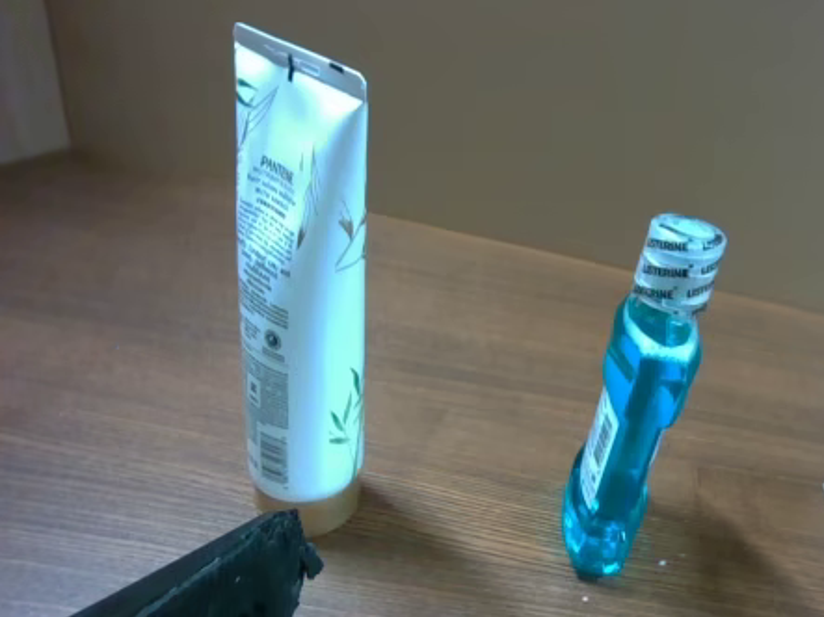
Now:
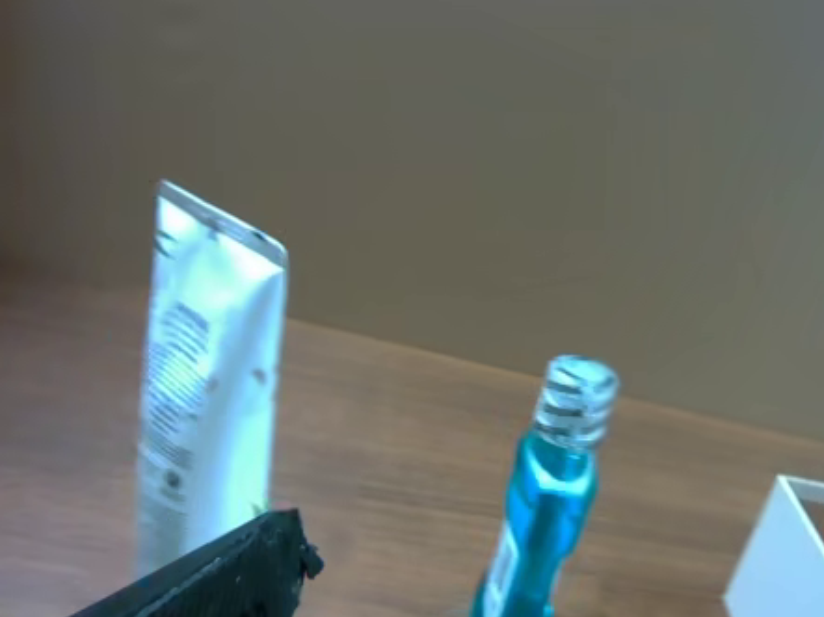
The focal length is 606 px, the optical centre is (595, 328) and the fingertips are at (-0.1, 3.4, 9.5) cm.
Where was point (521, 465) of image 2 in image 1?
[620, 332]
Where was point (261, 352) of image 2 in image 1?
[347, 199]
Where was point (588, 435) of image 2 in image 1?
[694, 299]
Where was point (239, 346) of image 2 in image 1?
[324, 194]
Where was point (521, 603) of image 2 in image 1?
[618, 477]
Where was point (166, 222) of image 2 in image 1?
[242, 68]
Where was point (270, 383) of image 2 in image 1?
[359, 235]
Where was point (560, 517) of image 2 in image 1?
[661, 387]
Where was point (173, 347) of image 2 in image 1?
[261, 203]
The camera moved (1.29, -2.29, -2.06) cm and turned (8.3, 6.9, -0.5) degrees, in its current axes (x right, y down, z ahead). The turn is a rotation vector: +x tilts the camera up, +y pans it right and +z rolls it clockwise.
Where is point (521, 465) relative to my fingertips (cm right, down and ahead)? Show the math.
Same point in image 1: (620, 332)
Lens distortion: small
Without the rotation = (620, 332) rotated by (-8.3, -6.9, 0.5) degrees = (546, 421)
Parallax in y = 421 - 465 = -44 px
Pixels from centre = 421 - 328 = 93 px
Depth = (focal length · move down - pixels from centre · move ahead) / parallax = (606 · (-2.29) - 93 · (-2.06)) / (-44) = (-1387.74 - (-191.58)) / (-44) = -1196.16 / (-44) = 27.2 cm
Right of the camera = (x - centre x) · depth / focal length = (521 - 595) · 27.2 / 606 = -3.3 cm
Down from the camera = (y - centre y) · depth / focal length = (465 - 328) · 27.2 / 606 = 6.1 cm
From the fingertips = (right, down, depth) - fingertips = (-3.3, 6.1, 27.2) - (-0.1, 3.4, 9.5) = (-3.2, 2.7, 17.7) cm
Is that point where the fingertips would close? no
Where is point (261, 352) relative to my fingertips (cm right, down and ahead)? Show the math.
Same point in image 1: (347, 199)
Lens distortion: small
Without the rotation = (347, 199) rotated by (-8.3, -6.9, 0.5) degrees = (264, 281)
Parallax in y = 281 - 352 = -71 px
Pixels from centre = 281 - 328 = -47 px
Depth = (focal length · move down - pixels from centre · move ahead) / parallax = (606 · (-2.29) - (-47) · (-2.06)) / (-71) = (-1387.74 - 96.82) / (-71) = -1484.56 / (-71) = 20.9 cm
Right of the camera = (x - centre x) · depth / focal length = (261 - 595) · 20.9 / 606 = -11.5 cm
Down from the camera = (y - centre y) · depth / focal length = (352 - 328) · 20.9 / 606 = 0.8 cm
From the fingertips = (right, down, depth) - fingertips = (-11.5, 0.8, 20.9) - (-0.1, 3.4, 9.5) = (-11.4, -2.6, 11.4) cm
Is that point where the fingertips would close? no
